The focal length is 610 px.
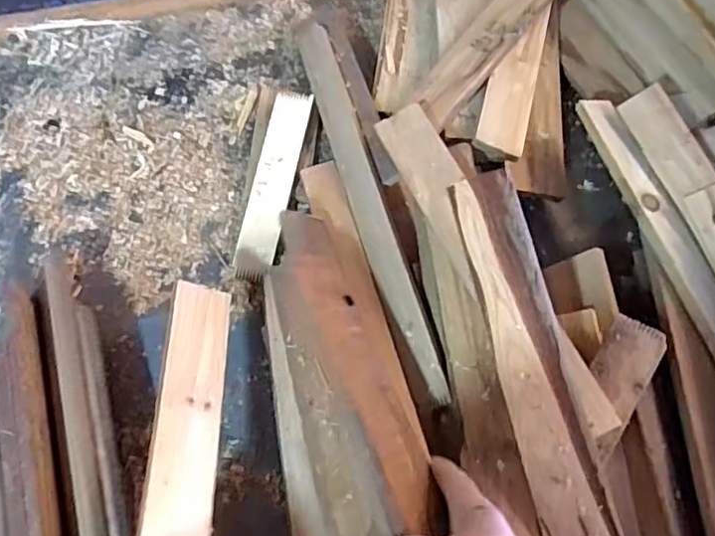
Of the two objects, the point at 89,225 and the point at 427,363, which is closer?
the point at 427,363

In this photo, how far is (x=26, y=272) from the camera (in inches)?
27.17

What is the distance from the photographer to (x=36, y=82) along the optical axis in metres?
0.788

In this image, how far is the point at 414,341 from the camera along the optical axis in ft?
2.044

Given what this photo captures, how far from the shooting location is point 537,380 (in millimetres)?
529

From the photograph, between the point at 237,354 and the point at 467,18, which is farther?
the point at 467,18

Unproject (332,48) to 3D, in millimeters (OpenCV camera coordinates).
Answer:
(-31, -277, 770)

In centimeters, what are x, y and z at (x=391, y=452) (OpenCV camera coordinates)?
(2.8, 15.3, 50.6)

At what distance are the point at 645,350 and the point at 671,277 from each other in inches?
3.55

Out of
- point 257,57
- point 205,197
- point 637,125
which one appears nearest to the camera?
point 637,125

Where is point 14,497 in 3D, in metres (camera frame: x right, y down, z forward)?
(-0.309, 0.207, 0.553)

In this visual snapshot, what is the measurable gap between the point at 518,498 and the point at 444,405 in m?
0.109

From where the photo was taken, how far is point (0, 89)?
2.565 ft

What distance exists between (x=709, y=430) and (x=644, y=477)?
6.8 centimetres

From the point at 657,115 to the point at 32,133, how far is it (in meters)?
0.733

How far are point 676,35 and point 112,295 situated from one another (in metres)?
0.729

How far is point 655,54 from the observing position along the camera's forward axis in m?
0.757

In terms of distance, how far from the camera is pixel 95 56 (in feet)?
2.654

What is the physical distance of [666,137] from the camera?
2.112ft

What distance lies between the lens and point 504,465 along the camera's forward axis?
0.543m

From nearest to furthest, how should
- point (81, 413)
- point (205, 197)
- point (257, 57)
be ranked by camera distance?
point (81, 413)
point (205, 197)
point (257, 57)

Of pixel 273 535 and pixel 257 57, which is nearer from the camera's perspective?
pixel 273 535

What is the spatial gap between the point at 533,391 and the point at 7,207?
62.8 centimetres
